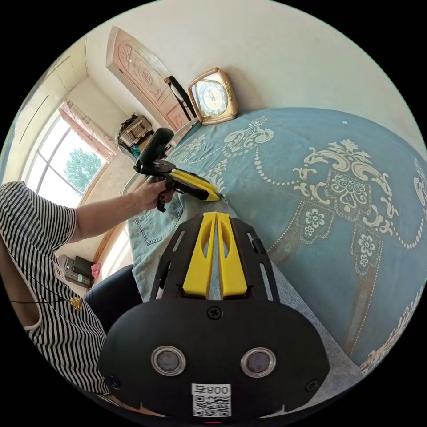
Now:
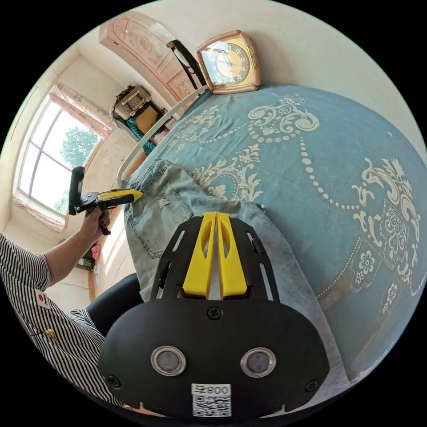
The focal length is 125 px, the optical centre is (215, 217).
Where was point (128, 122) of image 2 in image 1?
[131, 148]
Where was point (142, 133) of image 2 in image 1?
hidden
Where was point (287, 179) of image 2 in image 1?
[242, 176]
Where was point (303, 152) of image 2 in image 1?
[256, 157]
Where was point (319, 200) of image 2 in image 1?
[264, 184]
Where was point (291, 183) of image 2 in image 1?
[244, 178]
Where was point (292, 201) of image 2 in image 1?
[244, 189]
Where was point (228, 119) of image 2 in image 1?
[210, 144]
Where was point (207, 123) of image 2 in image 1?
[196, 149]
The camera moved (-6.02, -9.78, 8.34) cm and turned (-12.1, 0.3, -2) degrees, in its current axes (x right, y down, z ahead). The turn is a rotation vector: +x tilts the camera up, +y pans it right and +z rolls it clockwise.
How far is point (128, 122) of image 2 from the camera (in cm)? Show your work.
Match in image 1: (131, 148)
Lens distortion: too large to triangulate
Estimated depth ≈ 124.2 cm
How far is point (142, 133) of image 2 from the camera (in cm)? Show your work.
Match in image 1: hidden, so can't triangulate
Estimated depth ≈ 148.4 cm
